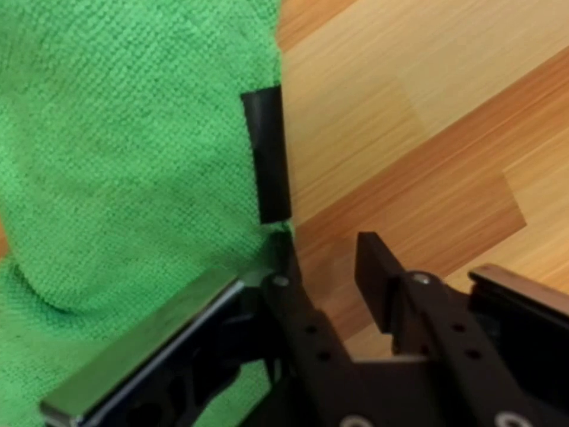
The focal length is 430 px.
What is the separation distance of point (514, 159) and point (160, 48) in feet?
0.470

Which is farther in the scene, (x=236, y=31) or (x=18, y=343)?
(x=18, y=343)

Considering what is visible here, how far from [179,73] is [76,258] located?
0.251ft

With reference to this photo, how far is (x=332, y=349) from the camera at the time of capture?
9.1 cm

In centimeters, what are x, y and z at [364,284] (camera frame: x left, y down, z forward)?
(-2.3, 2.1, 12.9)

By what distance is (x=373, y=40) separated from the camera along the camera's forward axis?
15.9 cm

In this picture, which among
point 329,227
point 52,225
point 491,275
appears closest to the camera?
point 491,275

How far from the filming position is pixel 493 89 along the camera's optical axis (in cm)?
17.1

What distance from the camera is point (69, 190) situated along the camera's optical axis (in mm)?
149

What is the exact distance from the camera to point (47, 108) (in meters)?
0.140

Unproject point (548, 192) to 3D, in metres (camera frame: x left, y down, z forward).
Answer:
(-0.110, -0.009, 0.188)

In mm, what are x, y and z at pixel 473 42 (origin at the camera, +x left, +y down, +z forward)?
(-69, -63, 164)

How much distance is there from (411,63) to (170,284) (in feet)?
0.404

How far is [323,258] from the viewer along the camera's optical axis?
14.4cm

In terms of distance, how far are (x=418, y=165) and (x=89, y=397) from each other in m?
0.143

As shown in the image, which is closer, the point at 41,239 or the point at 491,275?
the point at 491,275

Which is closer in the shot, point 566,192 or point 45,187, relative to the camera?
point 45,187

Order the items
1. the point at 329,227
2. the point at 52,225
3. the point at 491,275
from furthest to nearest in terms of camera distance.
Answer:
the point at 329,227 → the point at 52,225 → the point at 491,275

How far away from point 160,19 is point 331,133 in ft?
0.237

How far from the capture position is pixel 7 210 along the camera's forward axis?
15.0 cm

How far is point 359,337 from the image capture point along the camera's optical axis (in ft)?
0.313

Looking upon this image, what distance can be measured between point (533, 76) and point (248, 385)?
6.05 inches

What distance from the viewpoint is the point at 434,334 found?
9.8 cm
